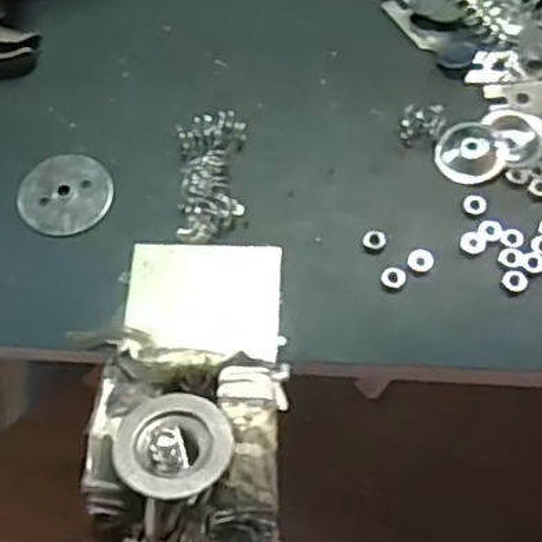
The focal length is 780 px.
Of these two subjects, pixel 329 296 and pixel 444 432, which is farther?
pixel 444 432

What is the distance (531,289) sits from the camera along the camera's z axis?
0.369m

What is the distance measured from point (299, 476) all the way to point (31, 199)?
0.608 meters

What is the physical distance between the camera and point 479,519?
876 mm

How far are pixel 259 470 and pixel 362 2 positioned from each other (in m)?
0.274

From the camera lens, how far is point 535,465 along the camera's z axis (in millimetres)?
867

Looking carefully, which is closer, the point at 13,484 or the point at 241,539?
the point at 241,539

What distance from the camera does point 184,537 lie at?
12.87 inches

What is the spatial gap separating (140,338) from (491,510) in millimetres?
643

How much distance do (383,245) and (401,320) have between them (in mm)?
38

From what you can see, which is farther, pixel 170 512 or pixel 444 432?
pixel 444 432

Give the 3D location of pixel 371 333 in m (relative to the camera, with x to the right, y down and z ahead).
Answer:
(0.046, 0.029, 0.365)

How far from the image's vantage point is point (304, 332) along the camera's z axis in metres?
0.365

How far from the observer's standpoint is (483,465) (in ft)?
2.908

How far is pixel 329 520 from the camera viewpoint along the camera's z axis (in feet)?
2.967

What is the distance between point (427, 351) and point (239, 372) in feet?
0.302

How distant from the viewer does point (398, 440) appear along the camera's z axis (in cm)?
91.6

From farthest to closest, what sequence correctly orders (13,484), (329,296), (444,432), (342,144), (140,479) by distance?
(444,432), (13,484), (342,144), (329,296), (140,479)

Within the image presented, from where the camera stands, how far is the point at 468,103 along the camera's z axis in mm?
416

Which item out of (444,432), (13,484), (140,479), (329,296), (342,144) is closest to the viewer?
(140,479)

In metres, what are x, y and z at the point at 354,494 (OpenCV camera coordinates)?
(0.096, 0.259, 0.911)

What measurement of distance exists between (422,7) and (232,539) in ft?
0.993

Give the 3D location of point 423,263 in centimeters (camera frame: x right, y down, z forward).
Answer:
(7.2, -0.3, 37.3)
